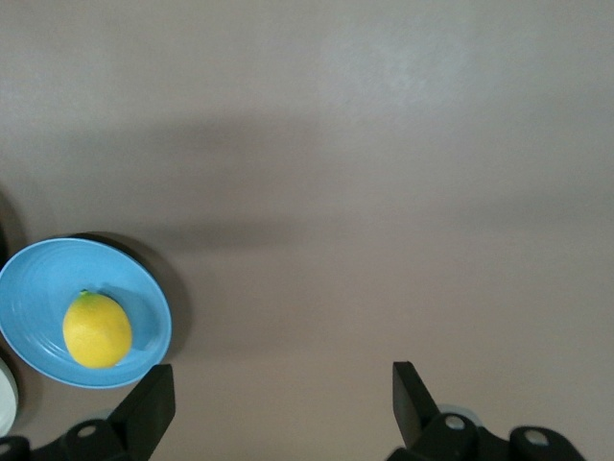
remaining stroke from the gripper tips to the blue plate at column 45, row 276 = 0.261 m
distance from camera to the lemon at column 97, row 328 = 0.395 m
